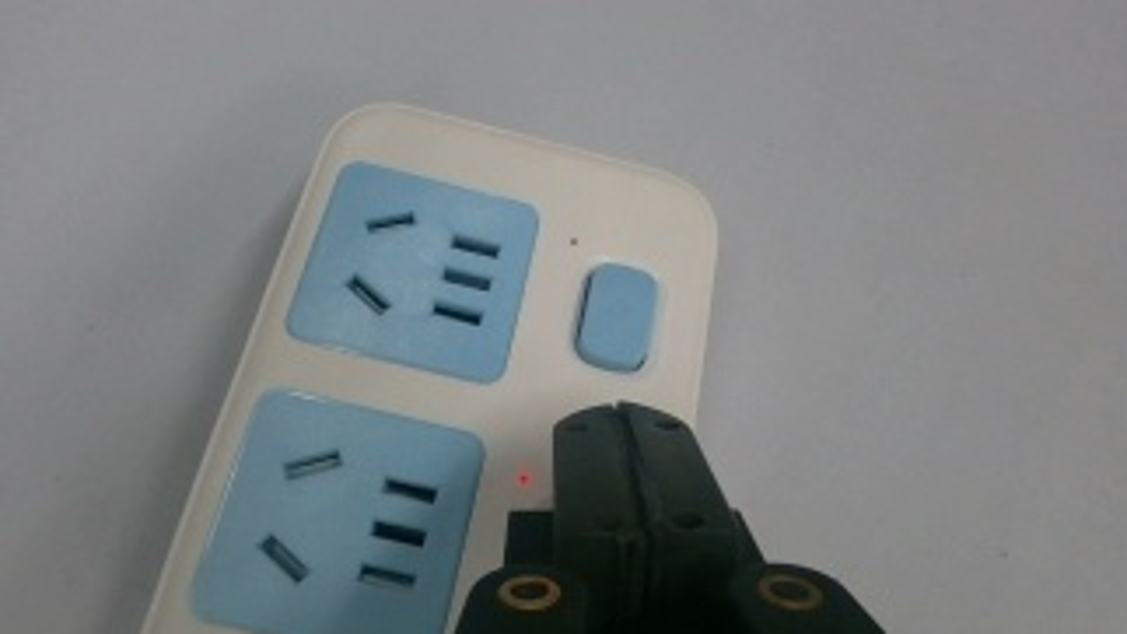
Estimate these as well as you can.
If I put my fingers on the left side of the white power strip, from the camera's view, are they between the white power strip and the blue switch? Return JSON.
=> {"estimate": "no"}
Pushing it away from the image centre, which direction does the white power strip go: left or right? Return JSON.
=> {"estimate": "left"}
